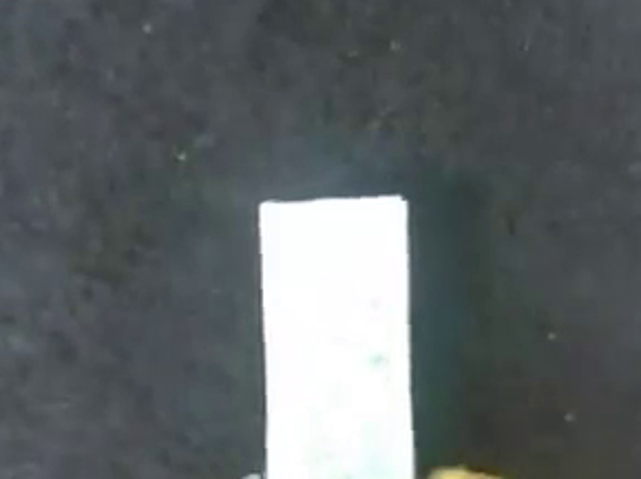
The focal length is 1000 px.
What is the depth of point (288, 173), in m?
0.129
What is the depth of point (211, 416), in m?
0.129
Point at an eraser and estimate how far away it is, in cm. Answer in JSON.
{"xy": [337, 349], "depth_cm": 11.3}
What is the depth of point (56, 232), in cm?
12.8
